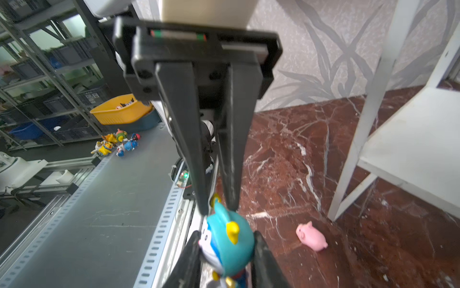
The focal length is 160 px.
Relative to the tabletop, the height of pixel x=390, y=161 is 0.165 m.
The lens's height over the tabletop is 0.342 m.
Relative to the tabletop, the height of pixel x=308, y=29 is 0.207 m.
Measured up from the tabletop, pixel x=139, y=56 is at 0.332 m.
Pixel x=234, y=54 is 0.317 m above the tabletop.
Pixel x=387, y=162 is 0.164 m above the tabletop.
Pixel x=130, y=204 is 0.000 m above the tabletop.
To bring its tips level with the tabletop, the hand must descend 0.246 m.
